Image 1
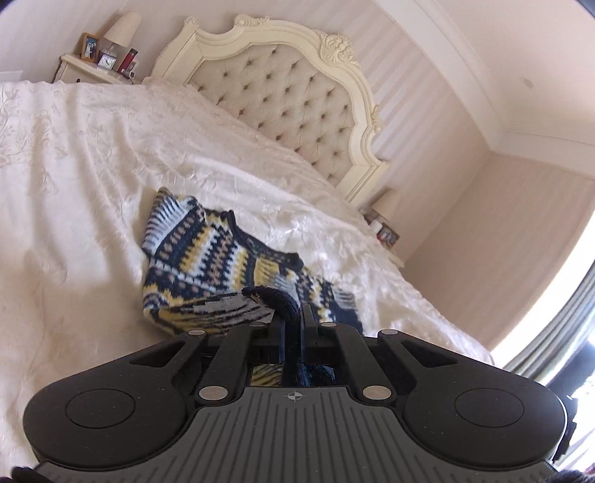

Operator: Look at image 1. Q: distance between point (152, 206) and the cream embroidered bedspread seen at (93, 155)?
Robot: roughly 16.2 centimeters
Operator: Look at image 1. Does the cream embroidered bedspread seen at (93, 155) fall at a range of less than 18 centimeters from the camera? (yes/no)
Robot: no
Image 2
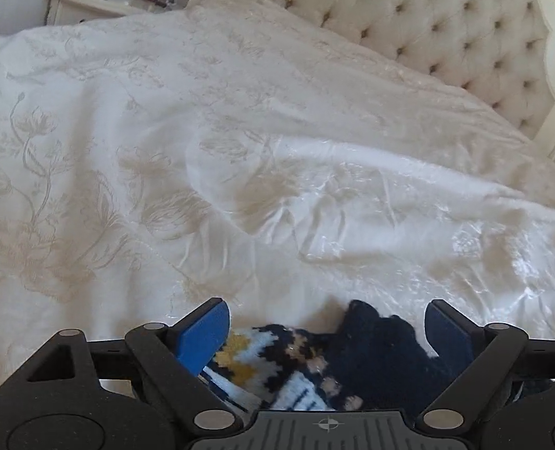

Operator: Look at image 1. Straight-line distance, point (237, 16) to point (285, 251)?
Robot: roughly 166.5 centimeters
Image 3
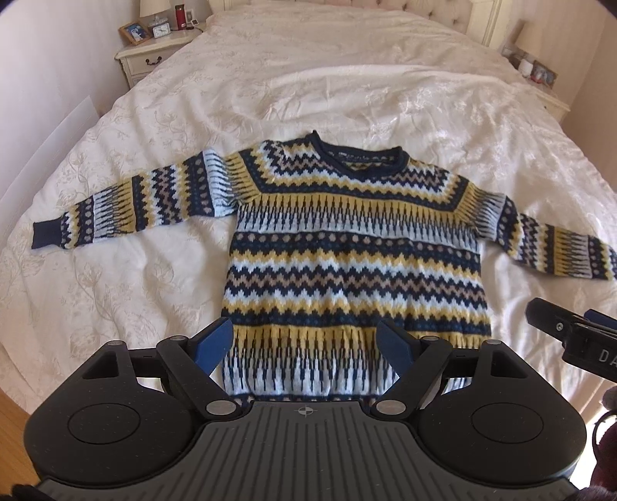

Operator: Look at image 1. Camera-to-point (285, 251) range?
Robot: roughly 63.3 centimeters
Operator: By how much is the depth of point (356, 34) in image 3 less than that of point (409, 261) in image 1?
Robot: 168.7 centimeters
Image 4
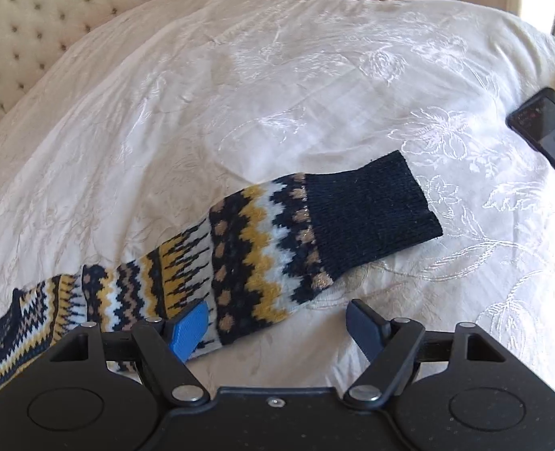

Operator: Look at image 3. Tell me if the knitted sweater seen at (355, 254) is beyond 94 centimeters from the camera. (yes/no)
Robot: no
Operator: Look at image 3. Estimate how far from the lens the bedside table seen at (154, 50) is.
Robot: roughly 117.6 centimeters
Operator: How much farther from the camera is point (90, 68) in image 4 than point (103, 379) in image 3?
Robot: 80.1 centimeters
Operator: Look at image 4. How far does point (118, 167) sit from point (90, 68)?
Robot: roughly 81.1 centimeters
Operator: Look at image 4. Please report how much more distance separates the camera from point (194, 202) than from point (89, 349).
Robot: roughly 18.7 centimeters
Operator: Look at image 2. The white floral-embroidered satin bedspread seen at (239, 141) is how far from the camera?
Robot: roughly 45.3 centimeters
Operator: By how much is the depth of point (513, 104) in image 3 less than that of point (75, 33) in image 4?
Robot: 25.8 centimeters
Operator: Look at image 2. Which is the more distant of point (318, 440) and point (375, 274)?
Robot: point (375, 274)
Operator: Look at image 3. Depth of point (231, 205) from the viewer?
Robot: roughly 44.0 centimeters
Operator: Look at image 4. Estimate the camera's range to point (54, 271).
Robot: roughly 36.5 centimeters
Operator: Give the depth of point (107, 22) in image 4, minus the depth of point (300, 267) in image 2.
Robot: 82.2 centimeters
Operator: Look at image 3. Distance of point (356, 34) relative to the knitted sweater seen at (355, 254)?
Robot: roughly 112.7 centimeters
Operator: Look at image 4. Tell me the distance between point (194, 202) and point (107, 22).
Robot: roughly 156.9 centimeters
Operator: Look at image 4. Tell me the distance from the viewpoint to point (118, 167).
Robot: roughly 42.7 centimeters
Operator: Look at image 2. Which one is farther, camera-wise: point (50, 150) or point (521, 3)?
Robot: point (521, 3)
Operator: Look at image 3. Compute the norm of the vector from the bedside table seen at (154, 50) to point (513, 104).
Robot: roughly 184.3 centimeters
